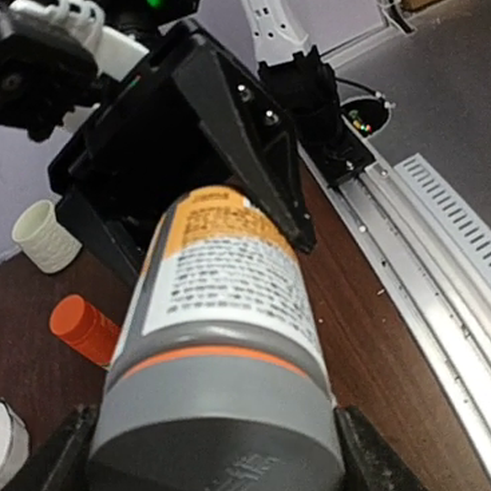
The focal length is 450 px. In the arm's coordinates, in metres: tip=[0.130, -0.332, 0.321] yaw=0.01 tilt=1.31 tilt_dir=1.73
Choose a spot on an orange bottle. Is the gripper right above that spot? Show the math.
Orange bottle: at (78, 323)
Where the gripper would land: (215, 432)
Offset right in the image: about -0.267 m
Offset up in the image: about 0.213 m
Image right, in the arm's axes = (cos(yaw), sin(yaw)) = (cos(0.01), sin(0.01)) = (1.000, 0.010)
Image up, in the arm's axes = (-sin(yaw), cos(yaw)) = (-0.010, 1.000)
Move = offset right * image right + offset up * image up = -0.267 * (1.000, 0.010) + 0.213 * (-0.010, 1.000) = (-0.269, 0.210) m
Target = tip + move = (0.130, -0.332) + (-0.269, 0.210) = (-0.139, -0.122) m
Length of the move = sqrt((-0.269)^2 + 0.210^2) = 0.341 m
Lined up (within 0.02 m)? 0.341 >= 0.02, so no
